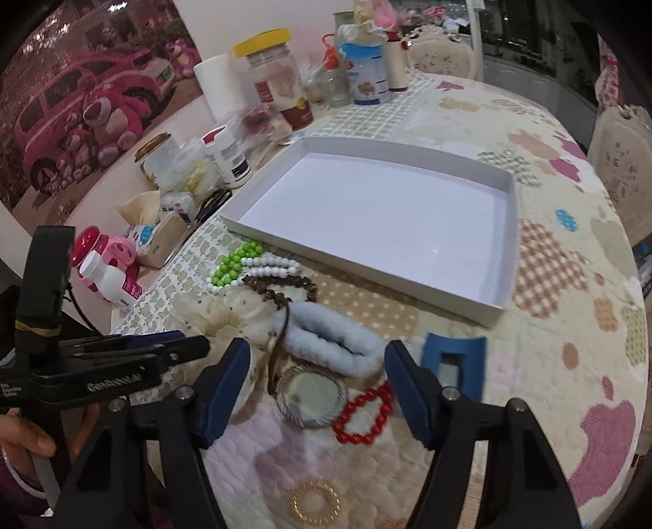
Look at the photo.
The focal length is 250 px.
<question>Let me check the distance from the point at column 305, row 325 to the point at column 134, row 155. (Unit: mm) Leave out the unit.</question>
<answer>461</answer>
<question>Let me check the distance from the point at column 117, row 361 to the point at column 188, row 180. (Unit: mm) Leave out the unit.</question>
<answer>376</answer>
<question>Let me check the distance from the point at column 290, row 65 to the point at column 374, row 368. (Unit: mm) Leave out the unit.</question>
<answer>565</answer>
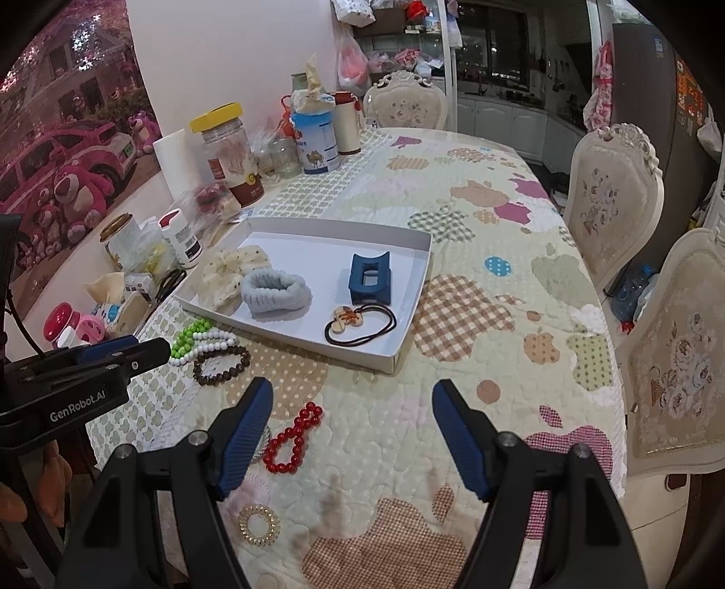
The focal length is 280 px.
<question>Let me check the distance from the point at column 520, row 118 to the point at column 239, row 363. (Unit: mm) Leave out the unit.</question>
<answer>3532</answer>
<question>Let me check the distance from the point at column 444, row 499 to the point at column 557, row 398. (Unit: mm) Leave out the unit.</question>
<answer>155</answer>
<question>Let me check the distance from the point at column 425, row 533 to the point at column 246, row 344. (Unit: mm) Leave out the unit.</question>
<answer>286</answer>
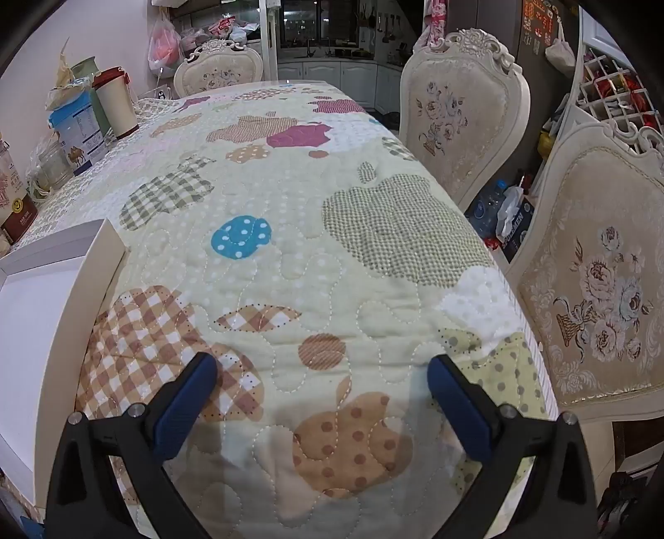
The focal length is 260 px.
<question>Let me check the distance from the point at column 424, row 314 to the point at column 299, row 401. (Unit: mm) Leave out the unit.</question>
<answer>76</answer>
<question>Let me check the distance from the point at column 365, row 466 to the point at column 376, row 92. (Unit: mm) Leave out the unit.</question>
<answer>3414</answer>
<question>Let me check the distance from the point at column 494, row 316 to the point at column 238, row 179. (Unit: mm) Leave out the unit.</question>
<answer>225</answer>
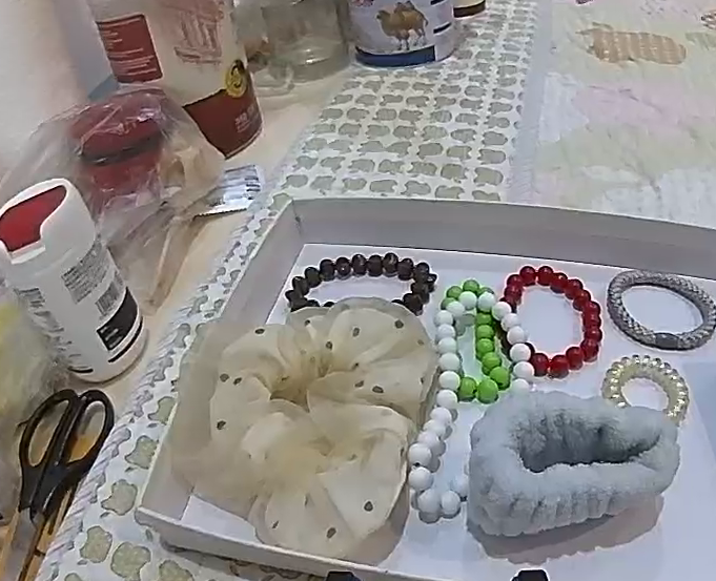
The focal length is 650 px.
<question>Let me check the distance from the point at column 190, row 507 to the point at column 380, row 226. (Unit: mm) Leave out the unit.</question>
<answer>191</answer>
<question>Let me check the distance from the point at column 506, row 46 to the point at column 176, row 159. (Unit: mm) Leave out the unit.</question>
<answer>354</answer>
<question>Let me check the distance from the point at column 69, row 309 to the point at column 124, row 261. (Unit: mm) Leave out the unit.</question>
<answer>94</answer>
